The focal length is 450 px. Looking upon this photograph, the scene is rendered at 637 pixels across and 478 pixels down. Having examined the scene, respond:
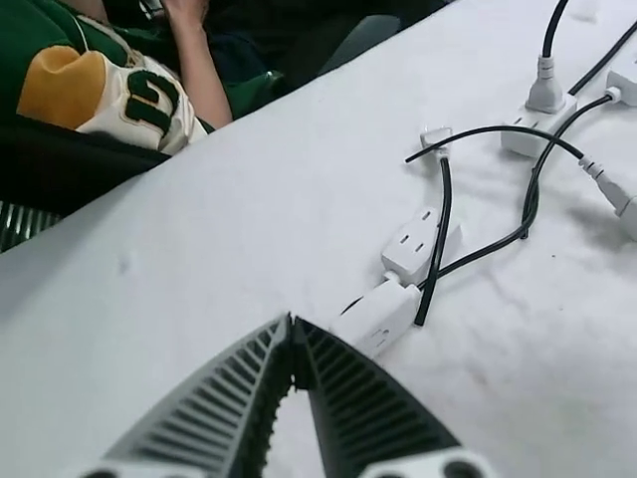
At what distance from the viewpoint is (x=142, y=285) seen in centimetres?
31.9

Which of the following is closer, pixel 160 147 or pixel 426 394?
pixel 426 394

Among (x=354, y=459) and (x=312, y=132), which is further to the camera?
(x=312, y=132)

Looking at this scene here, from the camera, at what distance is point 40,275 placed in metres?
0.363

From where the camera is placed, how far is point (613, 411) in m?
0.195

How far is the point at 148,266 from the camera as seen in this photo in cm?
32.6

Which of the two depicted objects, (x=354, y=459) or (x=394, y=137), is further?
(x=394, y=137)

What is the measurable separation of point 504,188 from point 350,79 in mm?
158

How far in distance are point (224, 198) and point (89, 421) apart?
0.556 ft

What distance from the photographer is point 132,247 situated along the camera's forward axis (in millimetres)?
342

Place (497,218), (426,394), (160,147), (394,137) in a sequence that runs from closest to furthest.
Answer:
(426,394)
(497,218)
(394,137)
(160,147)

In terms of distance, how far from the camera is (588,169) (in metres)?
0.249

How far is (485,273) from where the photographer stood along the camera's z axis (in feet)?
0.796

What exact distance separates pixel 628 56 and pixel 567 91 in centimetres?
4.3

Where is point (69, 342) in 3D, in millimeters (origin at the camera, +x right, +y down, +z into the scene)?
(-167, 75, 317)

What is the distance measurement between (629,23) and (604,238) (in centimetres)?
17.2

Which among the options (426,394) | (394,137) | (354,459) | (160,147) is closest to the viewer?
(354,459)

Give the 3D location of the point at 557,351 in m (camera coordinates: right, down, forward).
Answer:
(0.117, 0.055, 0.213)

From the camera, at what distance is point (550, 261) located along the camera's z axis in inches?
9.26

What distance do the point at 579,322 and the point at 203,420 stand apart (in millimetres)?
196

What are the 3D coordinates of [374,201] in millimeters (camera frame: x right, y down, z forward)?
(43, -21, 291)

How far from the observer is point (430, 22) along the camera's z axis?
0.366 m

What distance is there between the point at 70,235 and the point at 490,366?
331 millimetres
